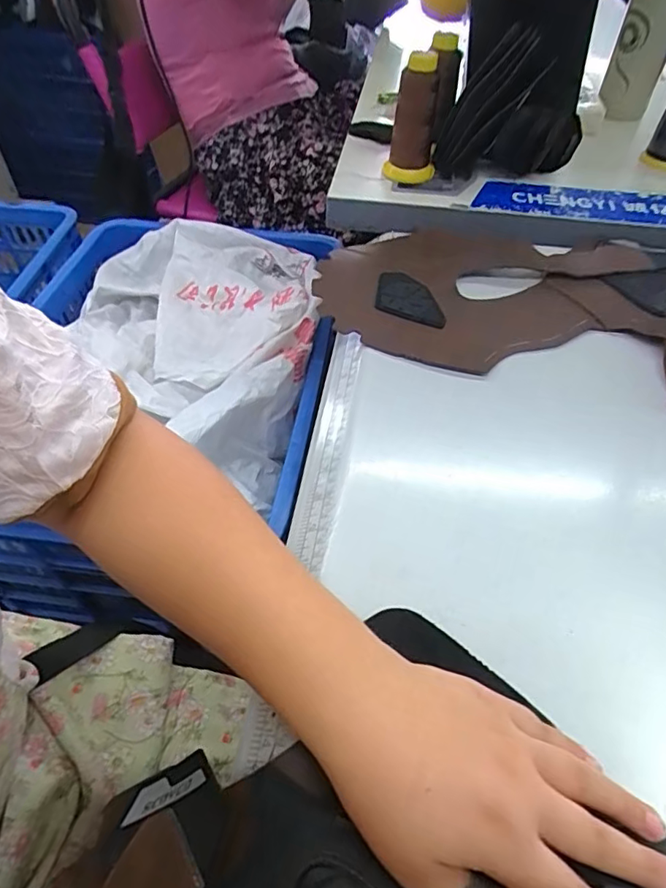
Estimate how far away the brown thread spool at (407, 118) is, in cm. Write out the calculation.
Endpoints: (414, 51), (409, 185)
Actual size ≈ 15.4 cm
Apparent size = √((414 - 409)² + (185 - 51)²) = 134 px
Focal length ≈ 540 px
Depth = focal length · actual size / apparent size = 540 · 15.4 / 134 = 62.1 cm
